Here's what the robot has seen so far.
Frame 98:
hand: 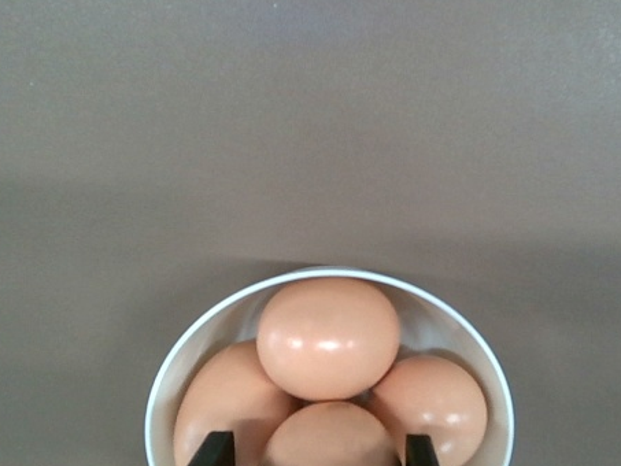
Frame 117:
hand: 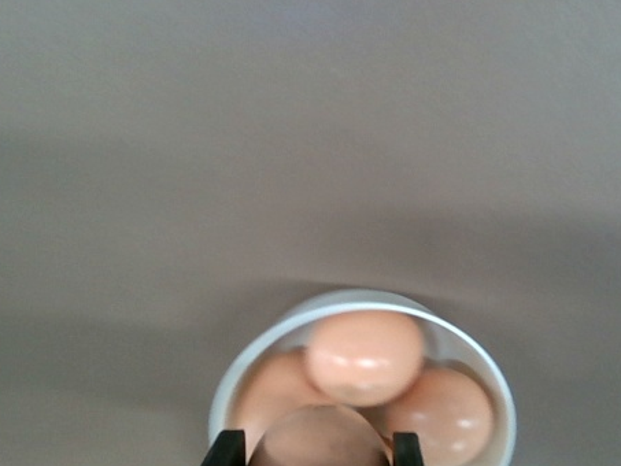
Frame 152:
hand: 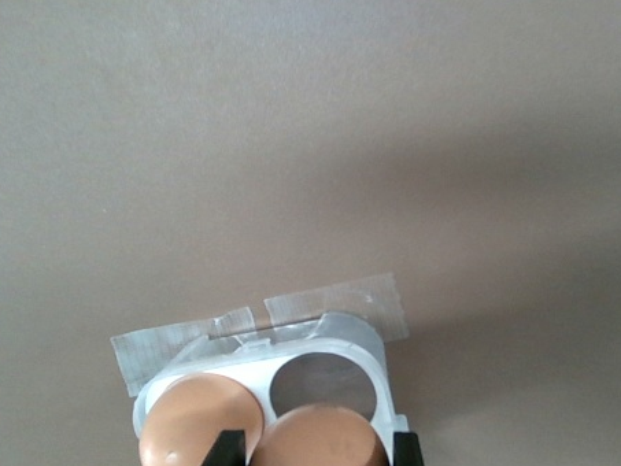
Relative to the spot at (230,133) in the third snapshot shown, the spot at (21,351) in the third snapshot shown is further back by 0.038 meters.
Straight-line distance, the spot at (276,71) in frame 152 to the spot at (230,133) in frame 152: 0.029 meters.
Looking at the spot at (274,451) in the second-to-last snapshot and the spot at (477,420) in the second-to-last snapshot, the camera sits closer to the spot at (274,451) in the second-to-last snapshot.
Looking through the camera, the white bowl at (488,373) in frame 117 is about 0.213 meters away.
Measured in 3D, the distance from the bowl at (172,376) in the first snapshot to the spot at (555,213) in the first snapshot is 0.147 meters.
